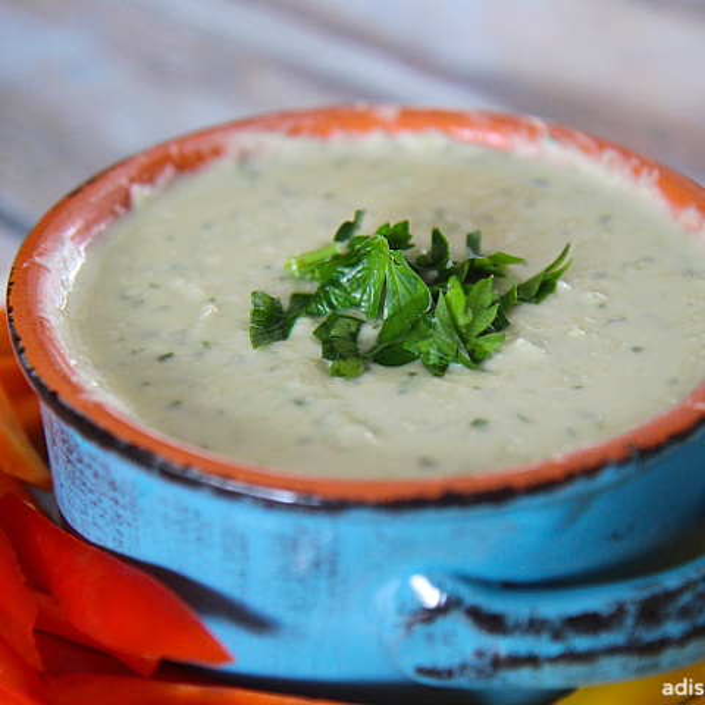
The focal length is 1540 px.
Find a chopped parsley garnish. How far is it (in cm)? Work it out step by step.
Position in the image: (400, 298)
Edge pixels: (253, 304), (555, 287)
Apparent span = √((555 - 253)² + (304 - 287)²) = 302 px
True span ≈ 5.0 cm
Distance from the camera = focal length × true span / apparent span = 1540 × 5.0 / 302 = 25.5 cm
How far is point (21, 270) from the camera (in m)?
0.26
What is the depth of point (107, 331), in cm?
25.9
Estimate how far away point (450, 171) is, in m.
0.31
